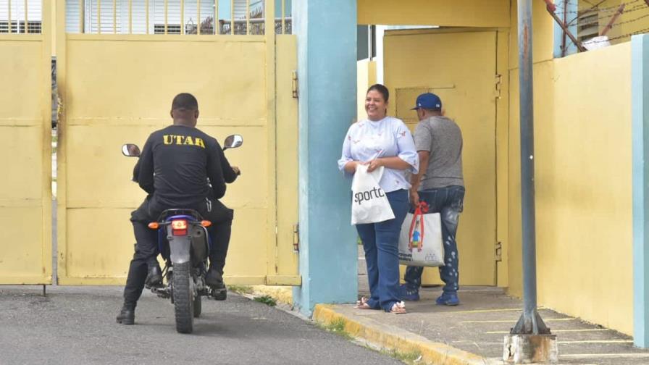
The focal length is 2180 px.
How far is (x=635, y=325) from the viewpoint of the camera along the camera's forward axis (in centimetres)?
1382

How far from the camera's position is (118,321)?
1594cm

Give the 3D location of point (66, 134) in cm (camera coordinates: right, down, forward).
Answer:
(-206, -38, 1738)

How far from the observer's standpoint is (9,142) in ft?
57.0

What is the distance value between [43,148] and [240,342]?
135 inches

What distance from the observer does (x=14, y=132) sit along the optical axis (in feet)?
57.0

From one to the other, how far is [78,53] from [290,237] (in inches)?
90.0

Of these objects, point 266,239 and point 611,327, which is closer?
point 611,327

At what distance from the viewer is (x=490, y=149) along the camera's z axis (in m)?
19.1

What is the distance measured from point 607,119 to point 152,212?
325 centimetres

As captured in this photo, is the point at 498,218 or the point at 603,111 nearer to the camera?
the point at 603,111

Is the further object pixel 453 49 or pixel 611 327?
pixel 453 49

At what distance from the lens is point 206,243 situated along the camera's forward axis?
1539 centimetres

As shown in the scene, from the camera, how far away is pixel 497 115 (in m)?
19.0

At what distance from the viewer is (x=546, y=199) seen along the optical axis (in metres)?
17.1

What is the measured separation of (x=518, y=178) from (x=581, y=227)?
2.72 m

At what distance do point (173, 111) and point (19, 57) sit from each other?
217 cm

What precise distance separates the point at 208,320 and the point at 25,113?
7.45 feet

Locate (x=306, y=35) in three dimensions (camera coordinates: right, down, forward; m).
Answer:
(-0.14, -1.17, 17.28)

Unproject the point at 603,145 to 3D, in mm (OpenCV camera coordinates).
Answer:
(1931, -254, 15098)

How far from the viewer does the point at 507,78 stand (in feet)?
62.3
